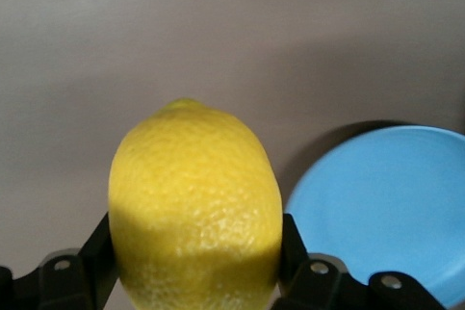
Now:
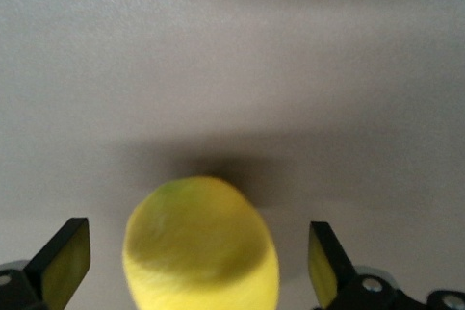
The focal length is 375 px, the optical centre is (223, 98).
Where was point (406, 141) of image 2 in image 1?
[117, 78]
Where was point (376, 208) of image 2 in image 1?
[115, 120]
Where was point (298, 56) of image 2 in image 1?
[49, 41]
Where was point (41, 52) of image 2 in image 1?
out of view
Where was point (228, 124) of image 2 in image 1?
[24, 83]
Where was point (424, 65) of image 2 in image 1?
[111, 37]
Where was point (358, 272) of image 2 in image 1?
on the gripper
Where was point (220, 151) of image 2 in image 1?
[25, 99]
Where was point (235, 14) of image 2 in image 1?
[12, 24]
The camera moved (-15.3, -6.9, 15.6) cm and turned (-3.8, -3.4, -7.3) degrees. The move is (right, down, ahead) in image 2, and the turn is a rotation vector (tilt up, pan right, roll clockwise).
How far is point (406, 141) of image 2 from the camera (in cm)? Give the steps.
In image 1: (117, 78)
Lens distortion: small
Corrected for the turn = (117, 78) rotated by (3.8, 3.4, 7.3) degrees = (145, 42)
Disparity in x = 145 - 406 = -261 px
Pixels from centre = 145 - 223 = -78 px
Depth = (focal length × move right - pixels from centre × move ahead) / disparity = (375 × (-15.3) - (-78) × 15.6) / (-261) = (-5737.5 - (-1216.8)) / (-261) = -4520.7 / (-261) = 17.3 cm
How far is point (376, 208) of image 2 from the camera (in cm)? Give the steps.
In image 1: (115, 120)
Lens distortion: small
Corrected for the turn = (115, 120) rotated by (3.8, 3.4, 7.3) degrees = (138, 83)
Disparity in x = 138 - 376 = -238 px
Pixels from centre = 138 - 223 = -85 px
Depth = (focal length × move right - pixels from centre × move ahead) / disparity = (375 × (-15.3) - (-85) × 15.6) / (-238) = (-5737.5 - (-1326)) / (-238) = -4411.5 / (-238) = 18.5 cm
